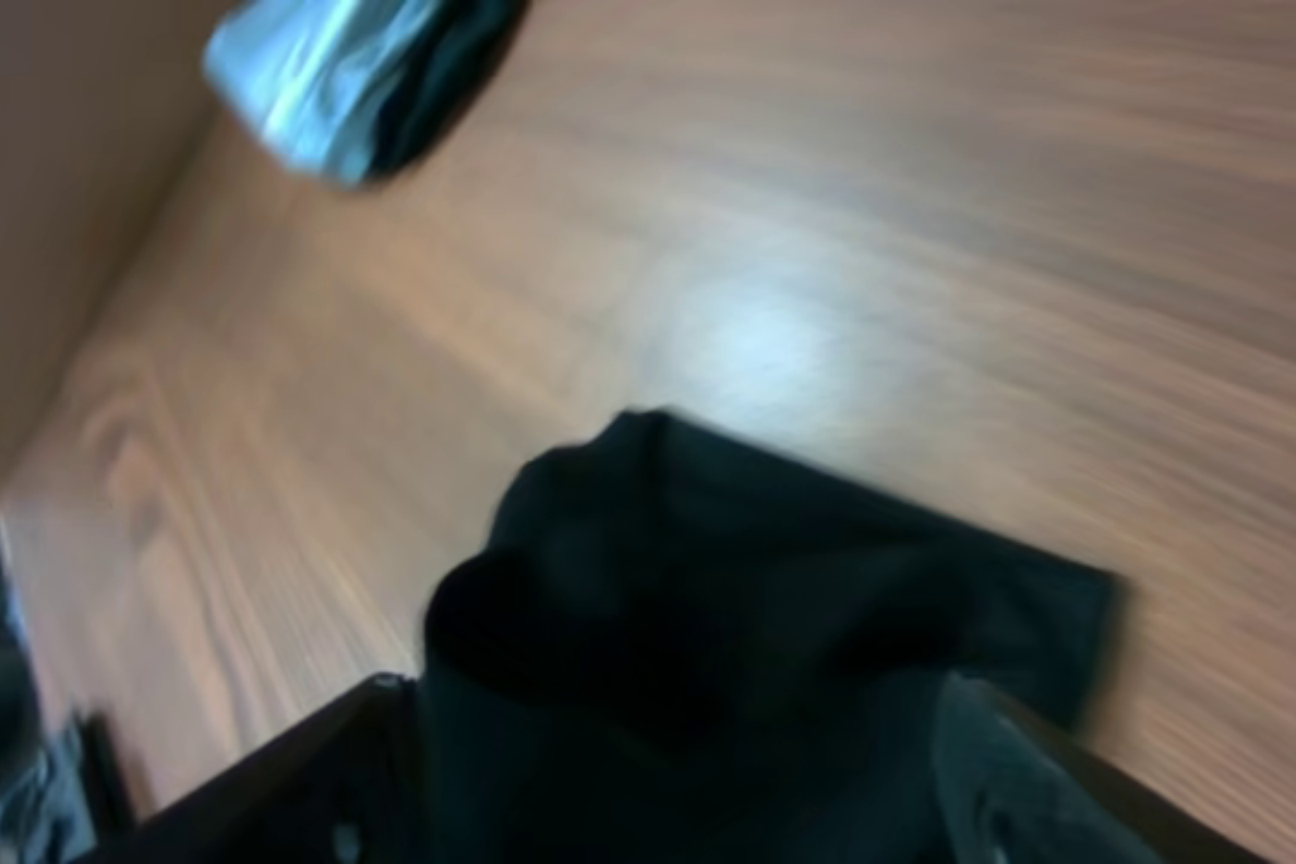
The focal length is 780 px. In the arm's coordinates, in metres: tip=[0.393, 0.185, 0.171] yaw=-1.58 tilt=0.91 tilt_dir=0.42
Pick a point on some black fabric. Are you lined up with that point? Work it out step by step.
Black fabric: pixel (716, 613)
Spot straight below the gripper: (956, 726)
Offset right in the picture ≈ -0.076 m
Offset up in the picture ≈ 0.038 m
Picture right, in the arm's axes = (cos(yaw), sin(yaw)) = (cos(-1.58), sin(-1.58)) = (-0.009, -1.000)
Picture up, in the arm's axes = (-sin(yaw), cos(yaw)) = (1.000, -0.009)
Move = offset right × picture right + offset up × picture up = -0.076 × (-0.009, -1.000) + 0.038 × (1.000, -0.009) = (0.039, 0.076) m
Target = tip + move = (0.393, 0.185) + (0.039, 0.076) = (0.432, 0.261) m
Distance to move = √(0.039² + 0.076²) = 0.085 m
Lined up (within 0.02 m)? 0.085 ≥ 0.02, so no
